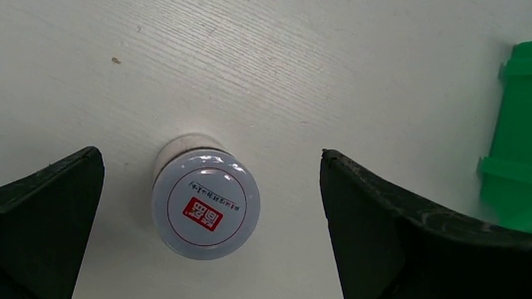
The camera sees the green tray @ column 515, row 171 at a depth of 0.321 metres.
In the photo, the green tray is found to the right of the gripper.
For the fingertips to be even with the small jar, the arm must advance 0.018 metres.
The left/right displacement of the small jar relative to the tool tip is 0.005 metres left.
